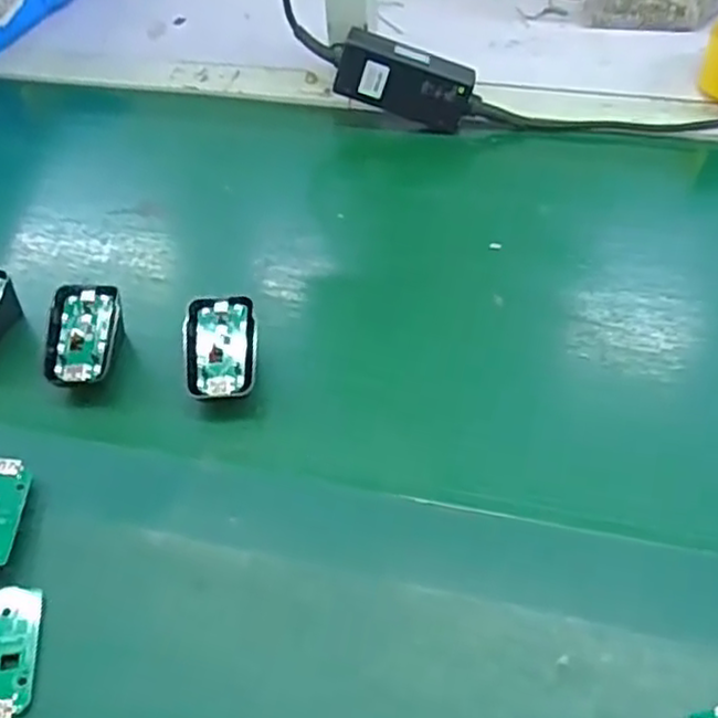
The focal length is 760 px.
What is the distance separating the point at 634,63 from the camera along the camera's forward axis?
74.8 centimetres

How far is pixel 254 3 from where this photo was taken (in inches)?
35.05

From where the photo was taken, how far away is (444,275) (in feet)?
2.440

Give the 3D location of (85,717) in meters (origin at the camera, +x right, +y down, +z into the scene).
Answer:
(-0.127, 0.166, 0.351)

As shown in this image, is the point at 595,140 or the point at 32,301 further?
the point at 595,140

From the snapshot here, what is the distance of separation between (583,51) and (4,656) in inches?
28.74

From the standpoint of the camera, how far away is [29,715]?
1.172 feet

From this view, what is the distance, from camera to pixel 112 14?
2.812 ft

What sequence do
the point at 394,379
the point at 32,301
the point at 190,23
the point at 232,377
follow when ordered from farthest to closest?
the point at 190,23
the point at 394,379
the point at 32,301
the point at 232,377

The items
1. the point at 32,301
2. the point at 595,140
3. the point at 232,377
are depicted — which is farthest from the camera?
the point at 595,140

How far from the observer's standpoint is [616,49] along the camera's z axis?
76.6cm

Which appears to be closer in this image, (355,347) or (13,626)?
(13,626)

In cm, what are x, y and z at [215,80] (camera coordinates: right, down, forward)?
(-14.1, -27.6, 74.9)

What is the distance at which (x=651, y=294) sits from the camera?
1.750ft

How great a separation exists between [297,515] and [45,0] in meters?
0.733

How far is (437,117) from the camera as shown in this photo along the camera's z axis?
0.664 meters

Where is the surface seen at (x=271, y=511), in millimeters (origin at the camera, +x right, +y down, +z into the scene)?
(-50, 87, 433)

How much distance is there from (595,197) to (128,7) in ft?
1.870

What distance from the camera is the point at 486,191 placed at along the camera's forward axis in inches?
28.38

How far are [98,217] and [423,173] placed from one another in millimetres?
297

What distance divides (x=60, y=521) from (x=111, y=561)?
0.139 ft

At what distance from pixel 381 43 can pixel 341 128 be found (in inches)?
4.51

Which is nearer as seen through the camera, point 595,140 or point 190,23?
point 595,140
